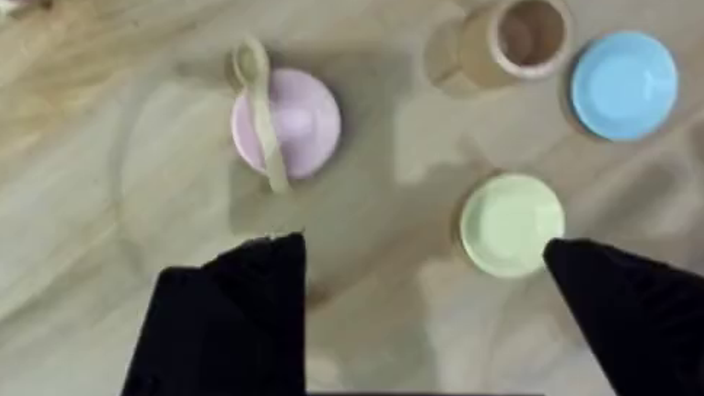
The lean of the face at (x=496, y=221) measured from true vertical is 89 deg.
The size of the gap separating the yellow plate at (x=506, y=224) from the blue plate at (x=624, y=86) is 5.2 centimeters.
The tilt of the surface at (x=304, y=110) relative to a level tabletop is 6 deg.
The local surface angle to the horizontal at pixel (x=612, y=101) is 1 deg.
